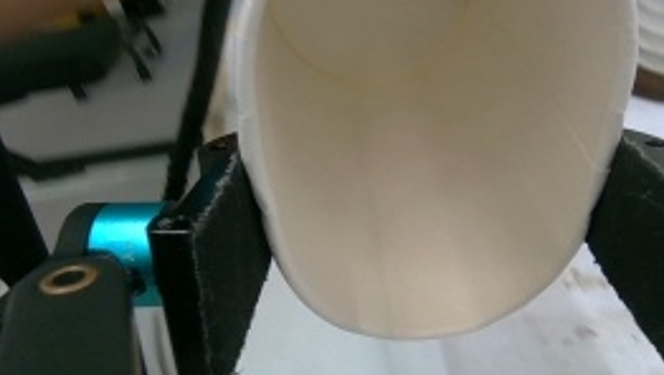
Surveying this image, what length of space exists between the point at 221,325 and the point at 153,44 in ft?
7.208

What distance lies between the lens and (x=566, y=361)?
0.224 meters

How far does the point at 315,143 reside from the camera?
0.124 meters

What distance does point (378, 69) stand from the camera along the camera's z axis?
15.8cm

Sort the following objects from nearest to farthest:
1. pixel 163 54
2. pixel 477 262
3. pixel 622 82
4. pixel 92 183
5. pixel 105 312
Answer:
pixel 105 312
pixel 622 82
pixel 477 262
pixel 92 183
pixel 163 54

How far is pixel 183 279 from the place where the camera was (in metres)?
0.074

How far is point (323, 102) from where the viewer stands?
142mm

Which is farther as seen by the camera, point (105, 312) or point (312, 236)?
point (312, 236)

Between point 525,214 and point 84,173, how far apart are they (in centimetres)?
154.4

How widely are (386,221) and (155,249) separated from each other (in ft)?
0.189

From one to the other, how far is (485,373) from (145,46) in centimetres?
208.3

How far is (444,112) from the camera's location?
14.2 centimetres

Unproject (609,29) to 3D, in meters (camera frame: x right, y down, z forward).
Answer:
(0.046, -0.026, 0.087)

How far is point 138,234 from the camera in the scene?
8.3 centimetres

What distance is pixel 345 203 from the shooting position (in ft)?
0.390

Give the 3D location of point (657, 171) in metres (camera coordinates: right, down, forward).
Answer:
(0.050, -0.003, 0.080)

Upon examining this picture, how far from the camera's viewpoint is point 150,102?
5.844 ft

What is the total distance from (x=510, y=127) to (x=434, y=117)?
2.7cm

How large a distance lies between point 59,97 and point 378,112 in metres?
1.985

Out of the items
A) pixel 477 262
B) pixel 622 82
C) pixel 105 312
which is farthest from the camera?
pixel 477 262

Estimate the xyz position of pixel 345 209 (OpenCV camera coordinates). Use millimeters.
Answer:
(3, 5, 117)

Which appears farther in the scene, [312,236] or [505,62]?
[505,62]

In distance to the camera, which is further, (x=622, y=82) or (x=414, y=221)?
(x=414, y=221)
